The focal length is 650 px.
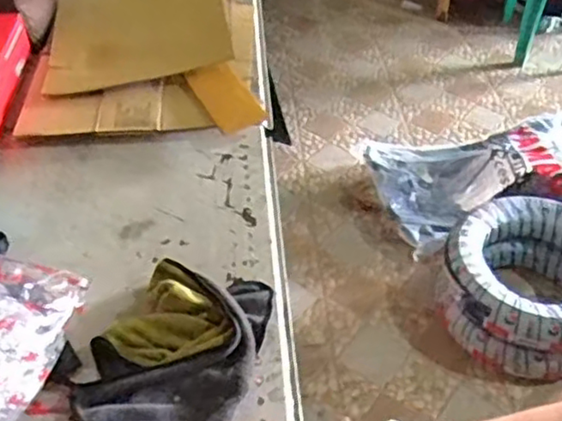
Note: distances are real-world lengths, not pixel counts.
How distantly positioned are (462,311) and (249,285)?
3.169 ft

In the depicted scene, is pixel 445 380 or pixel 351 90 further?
pixel 351 90

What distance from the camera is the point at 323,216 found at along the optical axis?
2.128m

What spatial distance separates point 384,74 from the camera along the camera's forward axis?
2749mm

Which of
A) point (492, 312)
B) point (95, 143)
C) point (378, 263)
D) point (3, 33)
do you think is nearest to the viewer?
point (95, 143)

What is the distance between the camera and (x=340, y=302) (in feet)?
6.032

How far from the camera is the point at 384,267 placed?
1944 millimetres

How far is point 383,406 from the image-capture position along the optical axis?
1.528m

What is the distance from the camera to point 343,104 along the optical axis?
2602 mm

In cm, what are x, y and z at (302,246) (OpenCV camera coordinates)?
(6.9, 11.2, 202.8)

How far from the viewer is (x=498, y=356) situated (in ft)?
5.208

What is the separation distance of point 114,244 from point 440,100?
2.029m

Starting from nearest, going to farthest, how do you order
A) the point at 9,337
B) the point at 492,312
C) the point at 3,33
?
the point at 9,337, the point at 3,33, the point at 492,312

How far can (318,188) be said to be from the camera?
2239 mm

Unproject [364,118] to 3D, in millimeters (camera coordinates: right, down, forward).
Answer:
(327, -357, 2537)

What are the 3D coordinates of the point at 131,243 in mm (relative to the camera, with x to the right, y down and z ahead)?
(-197, 44, 891)

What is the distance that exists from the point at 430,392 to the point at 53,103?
1.080 meters

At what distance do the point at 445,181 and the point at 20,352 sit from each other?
160.7 cm

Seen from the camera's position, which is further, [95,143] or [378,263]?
[378,263]

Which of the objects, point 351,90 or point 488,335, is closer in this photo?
point 488,335

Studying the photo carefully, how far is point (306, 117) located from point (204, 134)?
1.501m

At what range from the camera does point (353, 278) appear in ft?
6.328

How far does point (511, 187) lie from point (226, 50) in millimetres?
1275
